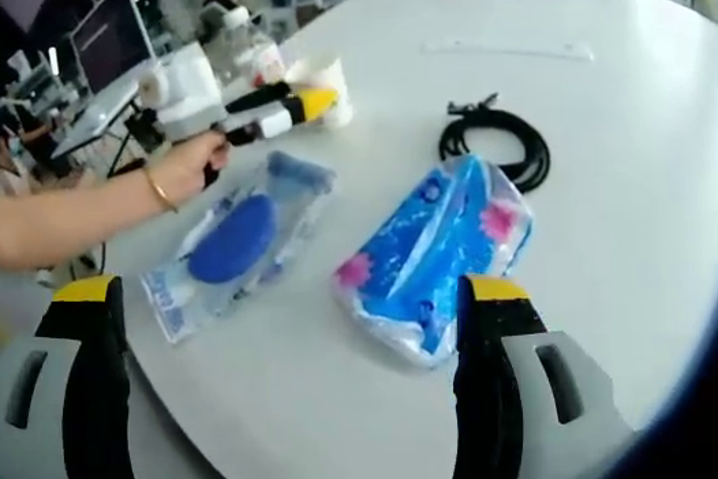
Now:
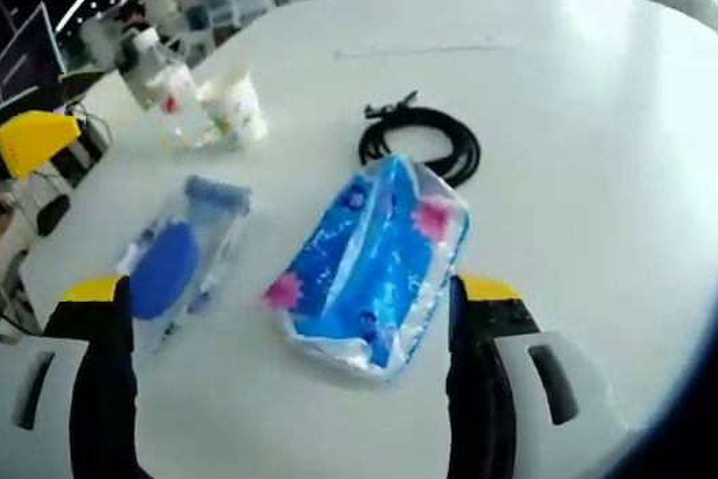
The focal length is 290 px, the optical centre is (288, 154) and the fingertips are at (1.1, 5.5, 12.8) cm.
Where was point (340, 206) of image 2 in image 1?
[417, 198]
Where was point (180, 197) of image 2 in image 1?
[264, 170]
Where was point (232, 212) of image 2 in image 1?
[314, 190]
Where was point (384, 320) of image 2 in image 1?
[441, 310]
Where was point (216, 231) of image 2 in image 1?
[296, 207]
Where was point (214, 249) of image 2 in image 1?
[293, 224]
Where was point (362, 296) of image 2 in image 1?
[425, 285]
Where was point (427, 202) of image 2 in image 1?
[496, 204]
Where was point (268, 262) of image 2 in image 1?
[343, 242]
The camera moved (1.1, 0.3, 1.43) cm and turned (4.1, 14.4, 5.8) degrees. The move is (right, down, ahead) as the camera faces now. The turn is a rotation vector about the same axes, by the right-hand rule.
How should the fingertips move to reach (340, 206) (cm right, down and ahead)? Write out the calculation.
In image 1: (417, 198)
Lens distortion: small
Corrected for the turn = (417, 198) rotated by (-4.1, -14.4, -5.8) degrees = (342, 206)
Parallax in x = 342 − 340 = 2 px, too small to triangulate
Estimated depth ≈ 21.8 cm
Right of the camera = (x − centre x) × depth / focal length = (340 − 288) × 21.8 / 290 = 3.9 cm
Down from the camera = (y − centre y) × depth / focal length = (206 − 154) × 21.8 / 290 = 3.9 cm
Offset = (right, down, depth) − fingertips = (3.9, 3.9, 21.8) − (1.1, 5.5, 12.8) = (2.8, -1.6, 9.0) cm
Would the fingertips close on that exact spot? no
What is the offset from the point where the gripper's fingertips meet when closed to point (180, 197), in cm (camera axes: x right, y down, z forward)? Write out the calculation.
In image 1: (264, 170)
Lens distortion: too large to triangulate
Estimated depth ≈ 28.7 cm
Right of the camera ≈ -11.3 cm
Down from the camera ≈ 4.5 cm
Offset = (right, down, depth) − fingertips = (-11.3, 4.5, 28.7) − (1.1, 5.5, 12.8) = (-12.4, -1.0, 15.9) cm
Would the fingertips close on that exact spot? no
